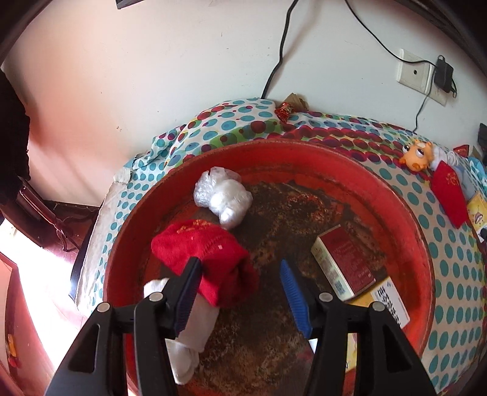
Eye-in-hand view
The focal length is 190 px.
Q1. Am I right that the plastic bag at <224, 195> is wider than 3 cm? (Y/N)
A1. Y.

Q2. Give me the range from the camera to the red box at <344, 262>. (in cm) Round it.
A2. 13 cm.

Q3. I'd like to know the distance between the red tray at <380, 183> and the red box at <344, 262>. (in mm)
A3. 108 mm.

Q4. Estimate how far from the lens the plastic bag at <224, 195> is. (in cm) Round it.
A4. 18 cm.

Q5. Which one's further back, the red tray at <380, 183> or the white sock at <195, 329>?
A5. The red tray.

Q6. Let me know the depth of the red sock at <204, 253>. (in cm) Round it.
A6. 12 cm.

